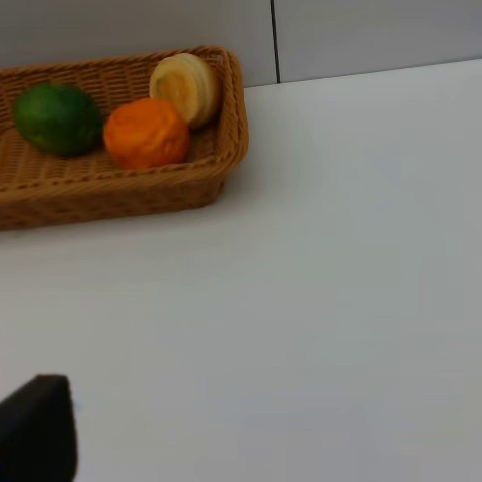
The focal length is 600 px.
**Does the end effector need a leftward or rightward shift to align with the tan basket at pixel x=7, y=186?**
left

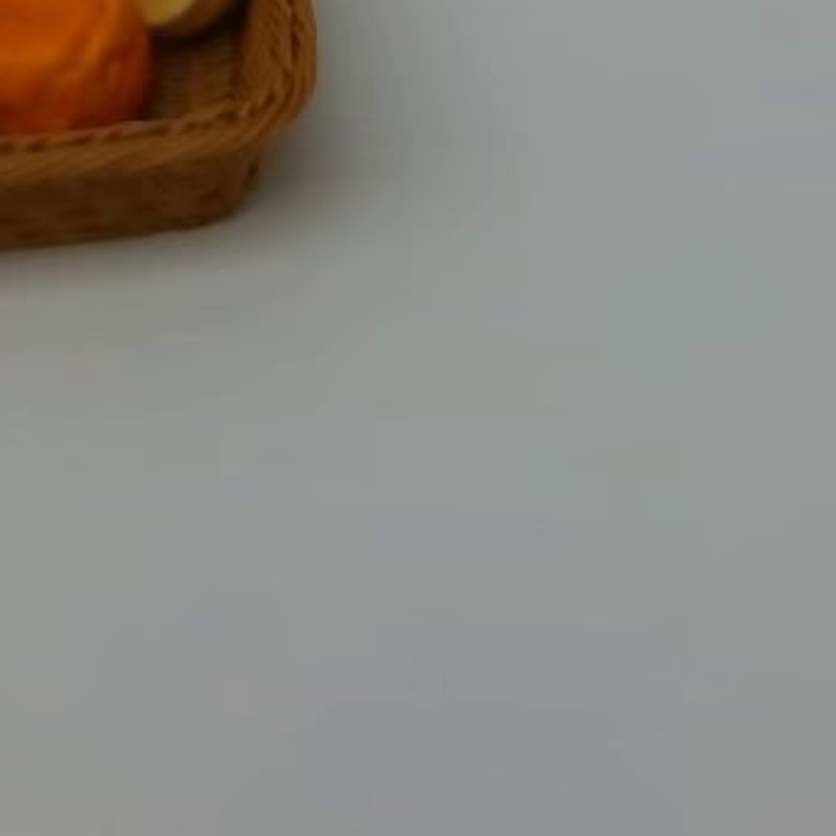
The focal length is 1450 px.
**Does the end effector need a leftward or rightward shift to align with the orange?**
left

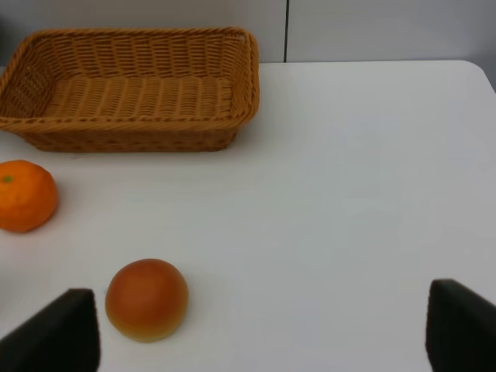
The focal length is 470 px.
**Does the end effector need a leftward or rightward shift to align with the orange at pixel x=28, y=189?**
left

